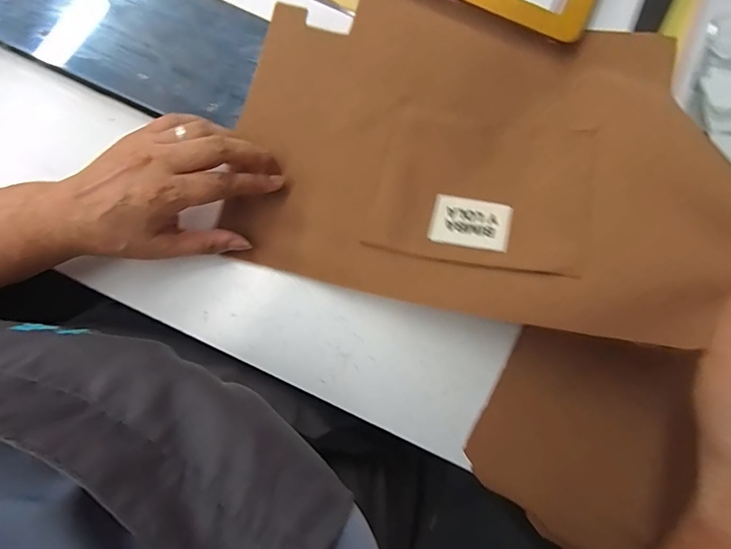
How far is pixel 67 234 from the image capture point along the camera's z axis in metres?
0.296

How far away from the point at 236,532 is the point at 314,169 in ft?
0.831

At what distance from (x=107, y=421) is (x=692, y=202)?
36.8cm

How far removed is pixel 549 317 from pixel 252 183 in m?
0.236

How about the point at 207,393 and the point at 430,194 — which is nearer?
the point at 207,393

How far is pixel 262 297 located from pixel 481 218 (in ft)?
0.617

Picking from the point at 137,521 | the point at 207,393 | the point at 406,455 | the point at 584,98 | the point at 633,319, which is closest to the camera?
the point at 137,521

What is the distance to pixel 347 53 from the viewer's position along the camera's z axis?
36.6 cm

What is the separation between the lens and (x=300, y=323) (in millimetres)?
343

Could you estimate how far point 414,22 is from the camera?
14.58 inches

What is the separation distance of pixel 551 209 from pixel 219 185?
0.249m

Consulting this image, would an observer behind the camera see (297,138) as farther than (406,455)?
No

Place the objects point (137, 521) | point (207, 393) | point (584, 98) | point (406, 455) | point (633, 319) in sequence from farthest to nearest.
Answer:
point (406, 455), point (584, 98), point (633, 319), point (207, 393), point (137, 521)

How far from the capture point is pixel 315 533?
0.659ft

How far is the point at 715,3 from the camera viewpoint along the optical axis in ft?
1.230

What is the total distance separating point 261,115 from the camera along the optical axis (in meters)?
0.353

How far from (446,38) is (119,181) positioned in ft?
0.956

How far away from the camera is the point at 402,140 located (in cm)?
35.1

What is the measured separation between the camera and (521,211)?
0.319 m

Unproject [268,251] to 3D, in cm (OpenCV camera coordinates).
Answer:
(-7.9, -2.0, 35.0)

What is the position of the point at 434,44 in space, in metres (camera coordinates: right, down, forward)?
(0.063, -0.208, 0.364)

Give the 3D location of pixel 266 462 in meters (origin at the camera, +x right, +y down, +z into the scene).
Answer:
(-0.048, 0.093, 0.217)

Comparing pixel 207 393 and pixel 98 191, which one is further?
pixel 98 191
